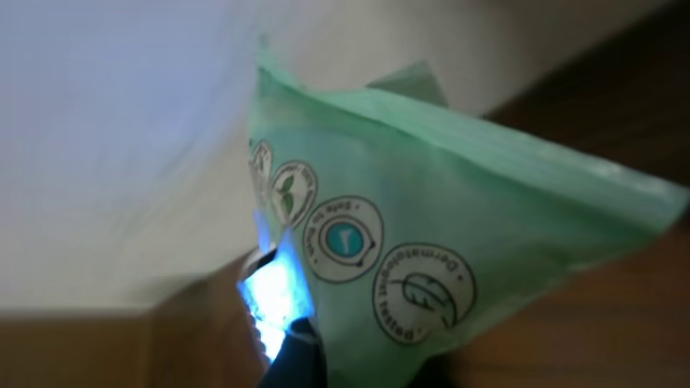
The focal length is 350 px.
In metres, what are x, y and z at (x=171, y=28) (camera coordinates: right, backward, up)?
(-0.068, -0.139, 0.066)

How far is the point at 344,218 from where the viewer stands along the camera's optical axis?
0.252ft

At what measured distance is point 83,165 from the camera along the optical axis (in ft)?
0.76

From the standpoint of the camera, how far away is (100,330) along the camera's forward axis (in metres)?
0.77

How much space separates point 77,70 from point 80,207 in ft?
0.60

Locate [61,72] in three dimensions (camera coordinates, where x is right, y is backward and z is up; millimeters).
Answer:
(-127, -157, 54)

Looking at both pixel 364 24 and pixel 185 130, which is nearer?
pixel 364 24

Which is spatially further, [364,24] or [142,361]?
[142,361]

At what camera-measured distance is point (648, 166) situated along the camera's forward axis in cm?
14.8

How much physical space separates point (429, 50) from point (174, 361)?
0.65 meters

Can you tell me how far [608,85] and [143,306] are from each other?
920mm

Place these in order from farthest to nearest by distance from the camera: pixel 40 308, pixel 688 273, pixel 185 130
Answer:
pixel 40 308
pixel 185 130
pixel 688 273

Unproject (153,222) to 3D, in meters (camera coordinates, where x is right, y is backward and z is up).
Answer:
(-0.181, -0.335, -0.029)

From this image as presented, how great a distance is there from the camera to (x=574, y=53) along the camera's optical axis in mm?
173

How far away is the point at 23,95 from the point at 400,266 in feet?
0.66

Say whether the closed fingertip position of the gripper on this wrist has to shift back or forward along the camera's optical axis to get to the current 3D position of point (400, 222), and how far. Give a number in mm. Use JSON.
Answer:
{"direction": "back", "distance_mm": 20}

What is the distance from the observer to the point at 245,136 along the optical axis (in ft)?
0.70

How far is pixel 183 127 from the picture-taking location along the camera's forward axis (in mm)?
201

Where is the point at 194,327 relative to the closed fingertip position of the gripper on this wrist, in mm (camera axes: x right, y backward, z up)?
(-231, -452, -177)

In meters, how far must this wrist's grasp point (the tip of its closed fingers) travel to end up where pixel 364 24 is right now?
0.12

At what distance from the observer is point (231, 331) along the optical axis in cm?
43.7

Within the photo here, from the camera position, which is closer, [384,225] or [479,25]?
[384,225]

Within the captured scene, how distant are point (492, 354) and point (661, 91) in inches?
5.73

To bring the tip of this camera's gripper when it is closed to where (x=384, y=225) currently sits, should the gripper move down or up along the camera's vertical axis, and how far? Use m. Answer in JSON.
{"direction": "up", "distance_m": 0.028}

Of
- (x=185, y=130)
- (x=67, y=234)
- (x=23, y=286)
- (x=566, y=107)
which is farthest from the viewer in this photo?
(x=23, y=286)

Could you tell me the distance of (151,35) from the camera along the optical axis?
0.14 meters
